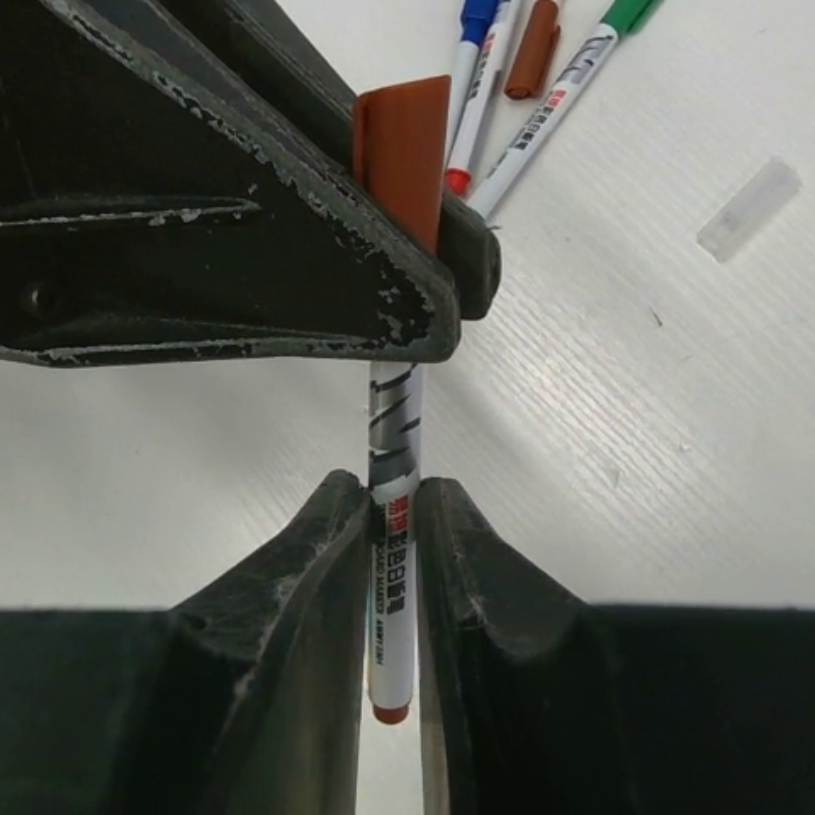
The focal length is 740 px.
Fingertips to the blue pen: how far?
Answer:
Approximately 23.3 centimeters.
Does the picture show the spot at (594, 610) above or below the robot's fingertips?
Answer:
Below.
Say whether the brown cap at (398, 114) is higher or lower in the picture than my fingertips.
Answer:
Higher.
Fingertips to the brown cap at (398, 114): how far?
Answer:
Approximately 7.4 centimeters.
